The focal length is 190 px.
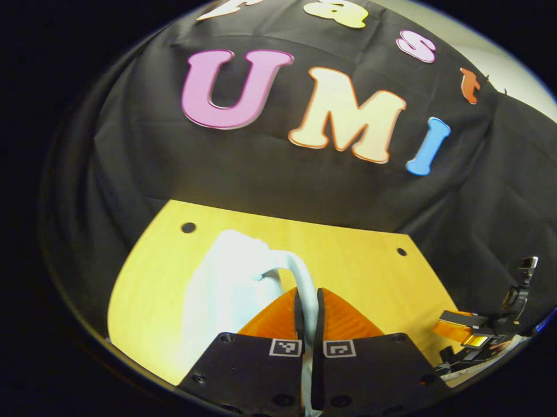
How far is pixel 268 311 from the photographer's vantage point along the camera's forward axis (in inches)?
3.98

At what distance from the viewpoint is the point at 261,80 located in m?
0.40

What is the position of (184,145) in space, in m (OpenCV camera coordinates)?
(-0.326, -0.234, 0.536)

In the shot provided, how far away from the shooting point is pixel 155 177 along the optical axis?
61.3 centimetres

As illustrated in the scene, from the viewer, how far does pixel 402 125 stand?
46.0cm

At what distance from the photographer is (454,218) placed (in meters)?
0.75

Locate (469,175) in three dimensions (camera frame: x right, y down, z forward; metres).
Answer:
(0.934, -0.205, 0.542)

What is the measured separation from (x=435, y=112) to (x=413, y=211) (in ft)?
1.76

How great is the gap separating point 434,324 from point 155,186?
1.17 meters

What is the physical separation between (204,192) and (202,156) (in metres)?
0.16

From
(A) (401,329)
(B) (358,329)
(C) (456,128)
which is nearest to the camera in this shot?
(B) (358,329)

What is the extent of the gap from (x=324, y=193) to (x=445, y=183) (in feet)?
2.00

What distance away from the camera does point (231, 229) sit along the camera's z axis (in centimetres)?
61.2

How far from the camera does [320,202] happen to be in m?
0.68

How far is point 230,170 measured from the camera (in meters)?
0.60

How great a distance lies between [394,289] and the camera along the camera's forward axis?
460 mm

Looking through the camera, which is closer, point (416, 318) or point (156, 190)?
point (416, 318)

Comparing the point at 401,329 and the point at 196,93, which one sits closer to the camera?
the point at 401,329

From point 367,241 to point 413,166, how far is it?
0.40 m

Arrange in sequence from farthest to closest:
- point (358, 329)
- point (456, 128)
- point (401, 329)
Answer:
point (456, 128), point (401, 329), point (358, 329)

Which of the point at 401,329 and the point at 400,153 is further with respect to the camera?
the point at 400,153

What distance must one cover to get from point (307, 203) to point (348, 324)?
0.61m

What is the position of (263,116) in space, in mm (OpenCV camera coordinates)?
(-57, -304, 482)
